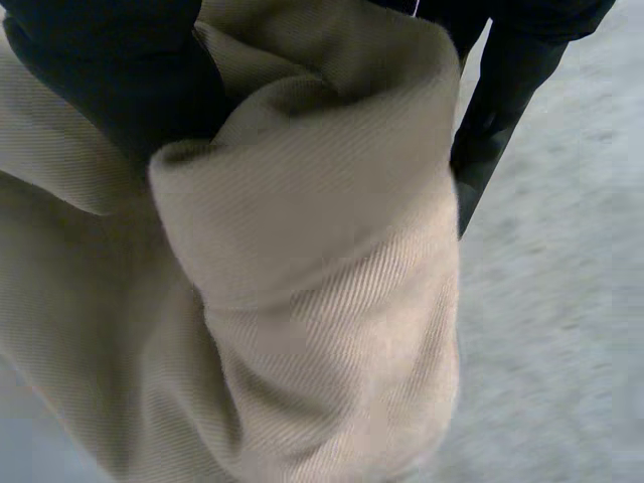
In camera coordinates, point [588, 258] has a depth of 48 cm.
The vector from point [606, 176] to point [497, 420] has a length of 33 cm.
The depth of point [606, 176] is 50 cm.
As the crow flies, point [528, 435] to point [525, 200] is 28 cm.
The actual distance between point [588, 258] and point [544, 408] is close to 19 cm.
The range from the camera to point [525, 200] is 51 cm.
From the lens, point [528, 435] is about 45 cm away.
